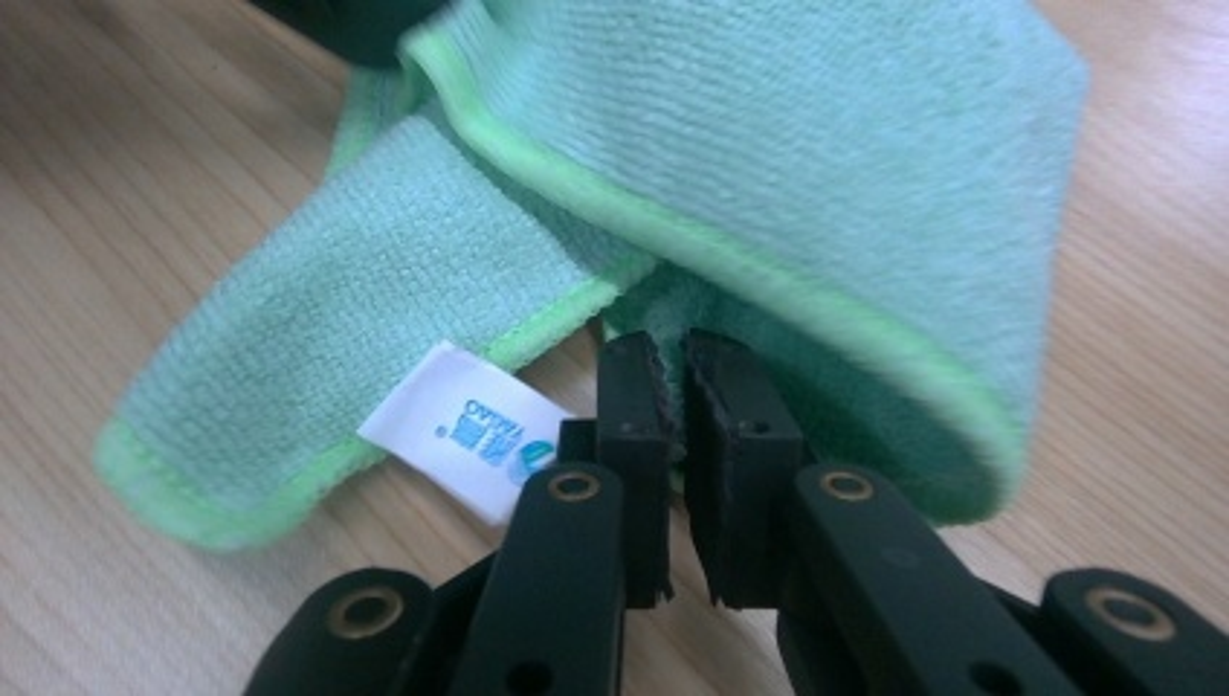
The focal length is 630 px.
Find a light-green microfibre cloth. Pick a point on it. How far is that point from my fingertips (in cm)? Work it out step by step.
Where the fingertips would meet: at (663, 384), depth ≈ 11.2 cm
Light-green microfibre cloth: at (766, 172), depth ≈ 7.7 cm
Forward = object depth − fingertip depth = 7.7 − 11.2 = -3.5 cm
Right of the fingertips ≈ 1.0 cm
Down from the fingertips ≈ -2.8 cm
Straight-line distance = √(forward² + right² + down²) = √((-3.5)² + 1.0² + (-2.8)²) = 4.6 cm
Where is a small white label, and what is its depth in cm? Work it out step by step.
Position in the image: (462, 421)
Edges: (433, 478), (504, 375)
Size in the image = √((504 − 433)² + (478 − 375)²) = 125 px
Physical size ≈ 1.7 cm
Depth = focal length × physical size ÷ size in the image = 630 × 1.7 ÷ 125 = 8.6 cm
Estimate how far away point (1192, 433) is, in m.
0.115
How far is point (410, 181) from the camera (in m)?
0.098
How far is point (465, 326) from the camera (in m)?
0.092
